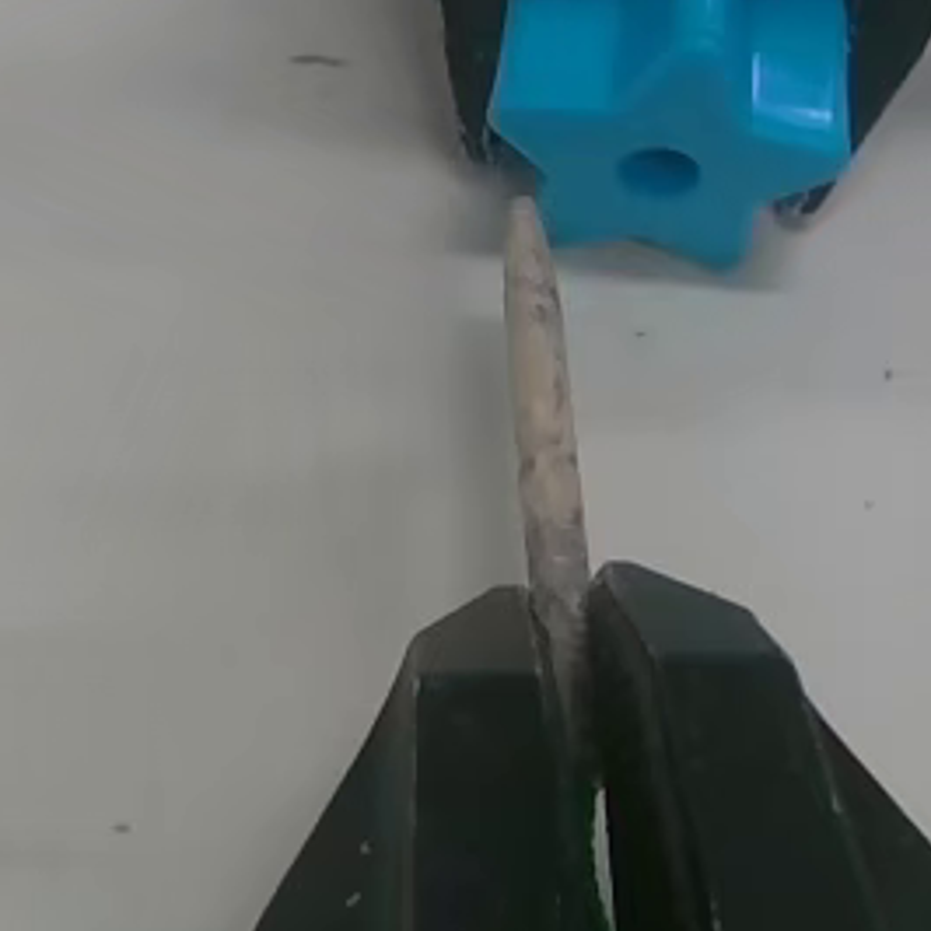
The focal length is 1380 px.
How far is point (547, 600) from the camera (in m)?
0.104
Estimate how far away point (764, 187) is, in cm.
13.3
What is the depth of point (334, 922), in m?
0.067
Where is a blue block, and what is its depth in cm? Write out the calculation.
Pixel: (673, 96)
Opposite edges: (505, 42), (848, 42)
Span in the image = 848 - 505 = 343 px
True span ≈ 3.3 cm
Depth = focal length * true span / span in the image = 1380 * 3.3 / 343 = 13.3 cm
